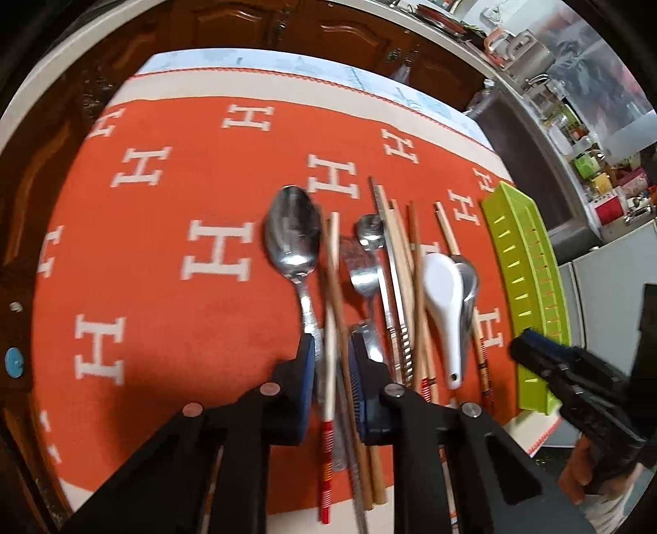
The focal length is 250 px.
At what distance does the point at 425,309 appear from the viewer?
0.667 feet

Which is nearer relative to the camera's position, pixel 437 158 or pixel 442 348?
pixel 442 348

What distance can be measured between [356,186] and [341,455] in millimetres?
222

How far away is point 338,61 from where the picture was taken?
1.900ft

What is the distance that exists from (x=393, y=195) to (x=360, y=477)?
9.78 inches

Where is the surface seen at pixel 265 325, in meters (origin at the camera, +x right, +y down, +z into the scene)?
(-0.041, 0.030, 0.159)

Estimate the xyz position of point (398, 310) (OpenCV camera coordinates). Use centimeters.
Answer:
(5.6, 2.5, 19.3)

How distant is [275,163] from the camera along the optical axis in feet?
0.65

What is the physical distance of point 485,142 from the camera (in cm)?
40.5

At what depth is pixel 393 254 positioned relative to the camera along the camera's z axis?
0.21m

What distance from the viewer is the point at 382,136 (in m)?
0.26

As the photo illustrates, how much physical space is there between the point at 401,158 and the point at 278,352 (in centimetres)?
24.2

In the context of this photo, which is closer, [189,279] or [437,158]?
[189,279]

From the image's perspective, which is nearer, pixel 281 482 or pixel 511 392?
pixel 281 482

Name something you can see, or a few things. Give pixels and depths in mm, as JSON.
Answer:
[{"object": "red-tipped chopstick", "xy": [330, 328], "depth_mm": 167}, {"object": "orange H-patterned cloth", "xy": [172, 296], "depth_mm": 143}, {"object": "large spoon", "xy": [294, 238], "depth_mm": 163}]

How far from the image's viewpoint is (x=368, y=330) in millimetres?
174

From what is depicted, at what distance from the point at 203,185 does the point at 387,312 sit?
175 mm

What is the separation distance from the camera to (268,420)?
0.227ft
